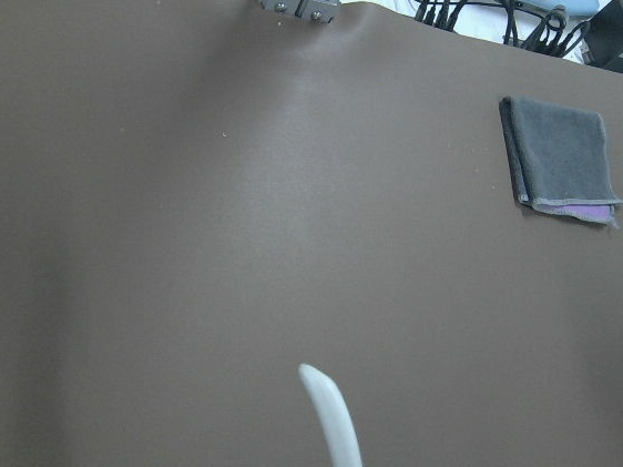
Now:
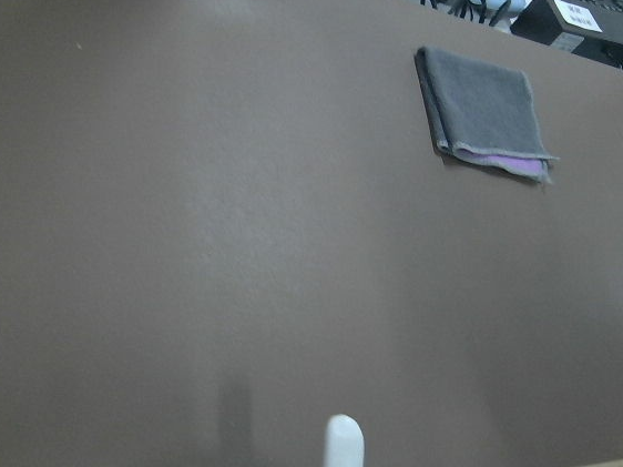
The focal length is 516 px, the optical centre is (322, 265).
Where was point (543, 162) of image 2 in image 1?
[611, 206]
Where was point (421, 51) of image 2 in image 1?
[506, 101]
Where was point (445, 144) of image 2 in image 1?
[525, 198]
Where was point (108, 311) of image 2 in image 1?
[268, 374]
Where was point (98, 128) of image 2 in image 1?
[246, 211]
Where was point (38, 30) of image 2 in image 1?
[191, 120]
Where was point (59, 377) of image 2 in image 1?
[239, 430]
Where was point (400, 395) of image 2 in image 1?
[483, 433]
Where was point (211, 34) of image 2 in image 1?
[326, 105]
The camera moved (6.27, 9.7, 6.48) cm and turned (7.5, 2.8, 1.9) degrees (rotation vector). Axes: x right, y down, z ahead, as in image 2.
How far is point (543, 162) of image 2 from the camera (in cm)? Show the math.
In image 1: (611, 206)
Lens distortion: small
Corrected for the turn = (611, 206) rotated by (-7.5, -2.8, -1.9) degrees = (576, 266)
Disparity in y = 266 − 162 = 104 px
Pixels from centre = 266 − 265 = 1 px
Depth = (focal length × move down − pixels from centre × move ahead) ÷ disparity = (516 × 9.7 − 1 × 6.48) ÷ 104 = (5005.2 − 6.48) ÷ 104 = 4998.72 ÷ 104 = 48.1 cm
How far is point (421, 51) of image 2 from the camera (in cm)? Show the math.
In image 1: (506, 101)
Lens distortion: small
Corrected for the turn = (506, 101) rotated by (-7.5, -2.8, -1.9) degrees = (468, 169)
Disparity in y = 169 − 51 = 118 px
Pixels from centre = 169 − 265 = -96 px
Depth = (focal length × move down − pixels from centre × move ahead) ÷ disparity = (516 × 9.7 − (-96) × 6.48) ÷ 118 = (5005.2 − (-622.08)) ÷ 118 = 5627.28 ÷ 118 = 47.7 cm
